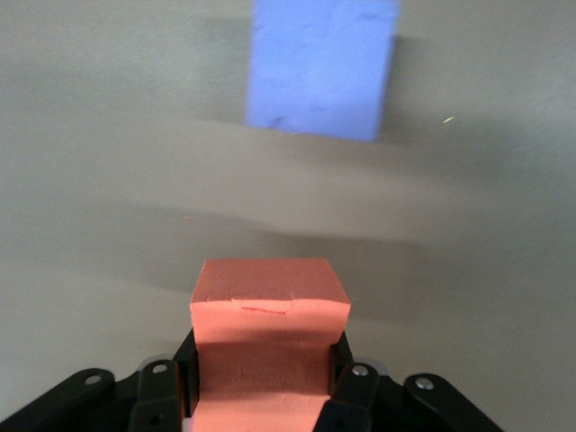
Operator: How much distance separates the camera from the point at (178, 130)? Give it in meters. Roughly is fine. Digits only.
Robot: 0.23
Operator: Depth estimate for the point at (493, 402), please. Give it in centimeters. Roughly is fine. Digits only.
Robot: 27
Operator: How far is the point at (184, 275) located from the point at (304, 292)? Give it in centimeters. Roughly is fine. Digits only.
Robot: 15
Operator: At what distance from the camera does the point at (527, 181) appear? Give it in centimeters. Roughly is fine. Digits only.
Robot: 21
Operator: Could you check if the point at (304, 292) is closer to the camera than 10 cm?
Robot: No.
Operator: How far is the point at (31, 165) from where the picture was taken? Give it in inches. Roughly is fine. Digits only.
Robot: 10
